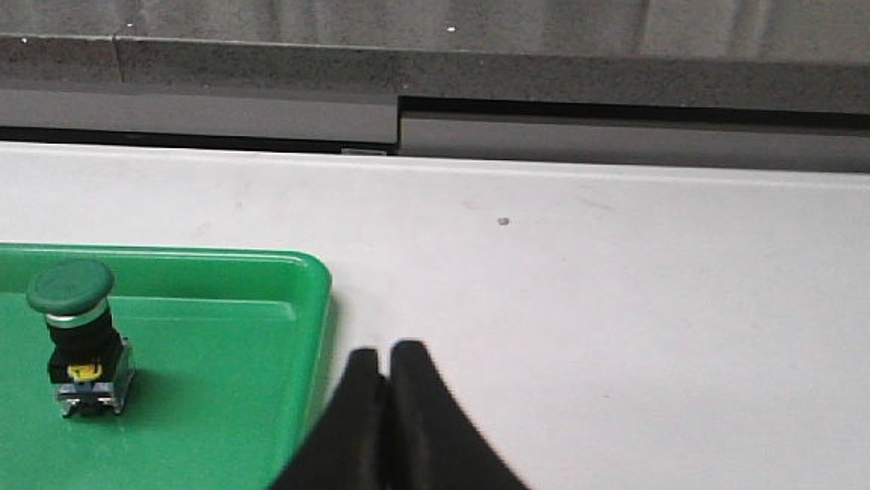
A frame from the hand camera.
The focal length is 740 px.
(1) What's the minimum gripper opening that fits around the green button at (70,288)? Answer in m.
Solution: approximately 0.037 m
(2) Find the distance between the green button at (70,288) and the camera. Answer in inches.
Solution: approximately 13.9 in
